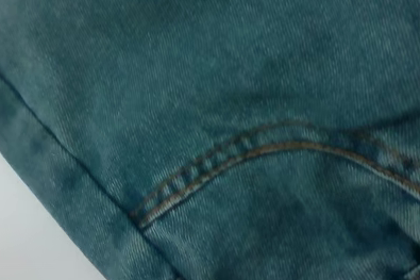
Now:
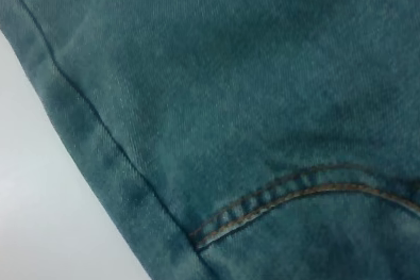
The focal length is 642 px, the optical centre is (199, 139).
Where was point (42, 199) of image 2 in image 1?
out of view
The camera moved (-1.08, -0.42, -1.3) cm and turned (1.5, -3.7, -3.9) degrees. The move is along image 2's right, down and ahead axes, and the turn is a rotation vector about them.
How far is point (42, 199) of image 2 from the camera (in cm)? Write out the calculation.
Same point in image 1: out of view, so can't triangulate
Depth ≈ 29.0 cm
